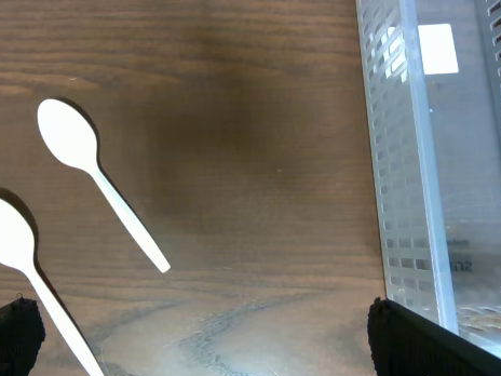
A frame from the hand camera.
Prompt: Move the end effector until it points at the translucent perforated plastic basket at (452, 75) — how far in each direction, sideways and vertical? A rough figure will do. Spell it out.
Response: twenty-one centimetres right, three centimetres up

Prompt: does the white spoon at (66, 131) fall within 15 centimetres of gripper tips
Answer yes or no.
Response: no

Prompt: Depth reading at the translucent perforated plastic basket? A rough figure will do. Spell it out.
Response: twenty-nine centimetres

